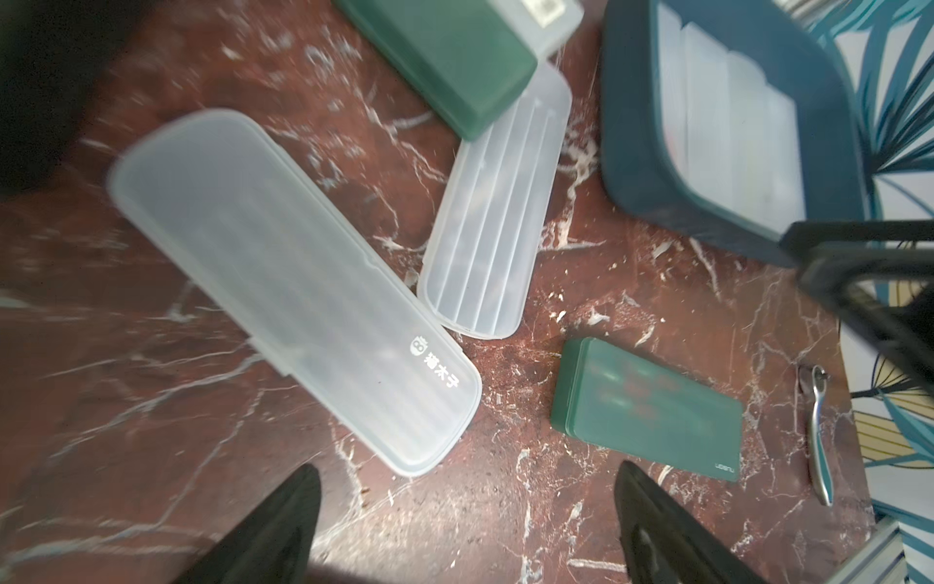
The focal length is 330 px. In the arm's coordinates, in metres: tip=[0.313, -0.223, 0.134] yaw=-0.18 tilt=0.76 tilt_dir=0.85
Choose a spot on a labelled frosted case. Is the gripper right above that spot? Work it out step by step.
Labelled frosted case: at (215, 193)
Where the gripper would land: (383, 410)
Gap right in the picture ~ -0.091 m
Gap up in the picture ~ 0.108 m
Picture right, in the arm's axes = (cos(yaw), sin(yaw)) = (cos(-0.18), sin(-0.18)) = (0.984, -0.179)
Picture up, in the arm's axes = (-sin(yaw), cos(yaw)) = (0.179, 0.984)
Move = gap right * picture right + gap up * picture up = -0.091 * (0.984, -0.179) + 0.108 * (0.179, 0.984) = (-0.070, 0.123) m
Target = tip + move = (0.313, -0.223) + (-0.070, 0.123) = (0.243, -0.100) m
Distance to move = sqrt((-0.070)**2 + 0.123**2) = 0.142 m
Lined up (within 0.02 m)? 0.142 >= 0.02, so no
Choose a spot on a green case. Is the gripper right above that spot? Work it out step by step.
Green case: at (627, 406)
Where the gripper would land: (383, 410)
Gap right in the picture ~ 0.183 m
Gap up in the picture ~ -0.007 m
Picture right, in the arm's axes = (cos(yaw), sin(yaw)) = (cos(-0.18), sin(-0.18)) = (0.984, -0.179)
Picture up, in the arm's axes = (-sin(yaw), cos(yaw)) = (0.179, 0.984)
Move = gap right * picture right + gap up * picture up = 0.183 * (0.984, -0.179) + (-0.007) * (0.179, 0.984) = (0.179, -0.040) m
Target = tip + move = (0.313, -0.223) + (0.179, -0.040) = (0.492, -0.263) m
Distance to move = sqrt(0.179**2 + (-0.040)**2) = 0.183 m
Lined up (within 0.02 m)? 0.183 >= 0.02, so no
